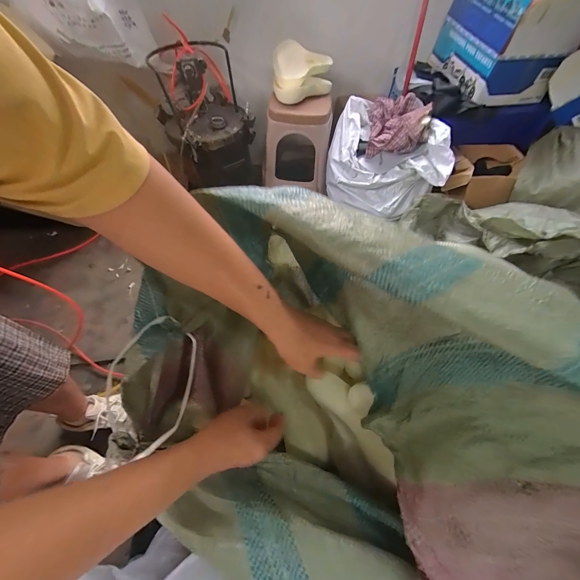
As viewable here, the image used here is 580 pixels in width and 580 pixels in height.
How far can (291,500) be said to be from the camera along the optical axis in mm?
369

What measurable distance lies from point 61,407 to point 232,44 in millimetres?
1414

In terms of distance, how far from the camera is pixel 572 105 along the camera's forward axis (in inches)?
43.38

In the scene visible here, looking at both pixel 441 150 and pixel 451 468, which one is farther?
pixel 441 150

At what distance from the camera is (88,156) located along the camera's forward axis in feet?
0.638

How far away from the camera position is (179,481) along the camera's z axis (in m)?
0.264

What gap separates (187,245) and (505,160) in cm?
150.1

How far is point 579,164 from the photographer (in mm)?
1023

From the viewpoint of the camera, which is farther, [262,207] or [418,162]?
[418,162]

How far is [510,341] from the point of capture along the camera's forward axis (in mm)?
283

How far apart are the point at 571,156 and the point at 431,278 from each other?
4.358 ft

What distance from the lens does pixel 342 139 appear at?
3.725 feet

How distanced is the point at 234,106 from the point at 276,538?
4.640 ft

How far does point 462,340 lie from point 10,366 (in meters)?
0.703

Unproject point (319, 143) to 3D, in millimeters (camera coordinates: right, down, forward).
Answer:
(128, -648, 1201)

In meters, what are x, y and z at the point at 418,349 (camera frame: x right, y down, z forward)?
(0.181, 0.085, 0.384)

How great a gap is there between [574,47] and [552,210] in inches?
25.05

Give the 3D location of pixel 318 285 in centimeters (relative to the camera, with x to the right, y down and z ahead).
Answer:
(4.5, -0.7, 42.9)

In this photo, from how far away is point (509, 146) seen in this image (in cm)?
119.9

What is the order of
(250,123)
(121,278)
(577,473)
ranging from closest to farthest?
(577,473)
(121,278)
(250,123)

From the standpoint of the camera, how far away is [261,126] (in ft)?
4.099

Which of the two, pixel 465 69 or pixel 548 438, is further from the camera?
pixel 465 69

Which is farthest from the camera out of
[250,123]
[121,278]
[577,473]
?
[250,123]
